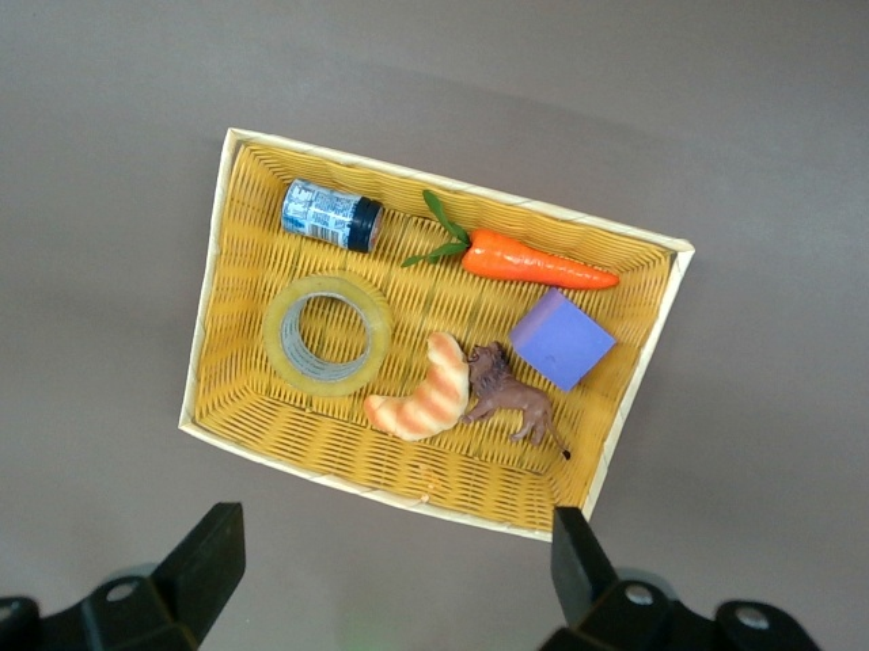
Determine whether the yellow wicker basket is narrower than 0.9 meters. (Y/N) Y
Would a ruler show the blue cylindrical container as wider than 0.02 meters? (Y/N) Y
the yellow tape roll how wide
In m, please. 0.112 meters
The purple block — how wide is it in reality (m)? 0.073 meters
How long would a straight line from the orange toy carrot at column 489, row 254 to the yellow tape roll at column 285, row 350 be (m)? 0.201 meters
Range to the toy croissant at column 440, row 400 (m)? 0.485 meters
